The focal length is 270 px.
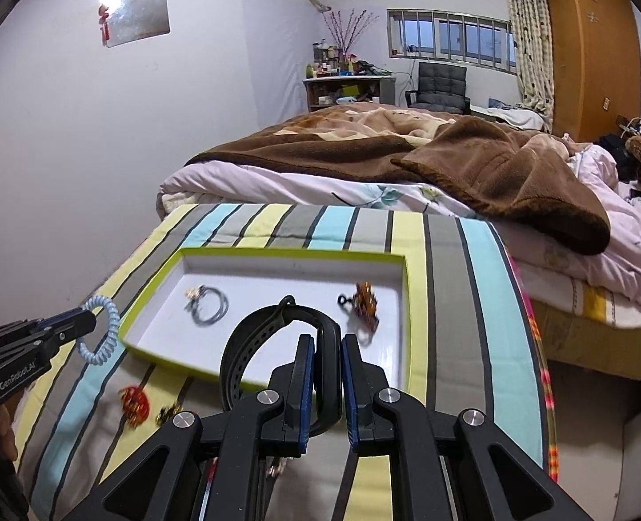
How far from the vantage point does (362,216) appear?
1.280ft

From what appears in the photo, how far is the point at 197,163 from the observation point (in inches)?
29.30

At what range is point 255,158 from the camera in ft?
2.306

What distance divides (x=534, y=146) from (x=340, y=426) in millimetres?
917

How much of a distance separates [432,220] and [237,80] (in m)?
1.758

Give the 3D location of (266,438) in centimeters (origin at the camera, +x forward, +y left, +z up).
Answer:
(5.9, 1.4, -4.6)

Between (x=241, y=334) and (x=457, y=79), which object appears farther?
(x=457, y=79)

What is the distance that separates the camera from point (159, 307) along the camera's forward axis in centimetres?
28.4

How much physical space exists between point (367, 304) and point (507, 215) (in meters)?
0.358

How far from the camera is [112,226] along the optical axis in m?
1.057

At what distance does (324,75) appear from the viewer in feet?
6.992

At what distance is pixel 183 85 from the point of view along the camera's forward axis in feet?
3.815

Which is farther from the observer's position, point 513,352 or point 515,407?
point 513,352

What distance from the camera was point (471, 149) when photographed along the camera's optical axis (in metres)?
0.567

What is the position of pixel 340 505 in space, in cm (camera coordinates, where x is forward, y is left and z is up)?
(12.6, -1.3, -16.1)

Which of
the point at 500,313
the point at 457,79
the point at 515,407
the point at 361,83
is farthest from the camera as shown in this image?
the point at 361,83

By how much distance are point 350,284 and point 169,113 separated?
147.0cm

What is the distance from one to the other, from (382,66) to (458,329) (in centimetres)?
270.9

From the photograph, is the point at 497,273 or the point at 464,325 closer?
the point at 464,325

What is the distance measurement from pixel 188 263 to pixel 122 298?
11.6 centimetres

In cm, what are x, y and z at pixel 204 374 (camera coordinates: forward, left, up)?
(19.3, 9.5, -9.1)

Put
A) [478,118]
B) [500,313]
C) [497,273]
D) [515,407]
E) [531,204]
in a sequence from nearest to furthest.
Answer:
[515,407] < [500,313] < [497,273] < [531,204] < [478,118]

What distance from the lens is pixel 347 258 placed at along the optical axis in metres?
0.284
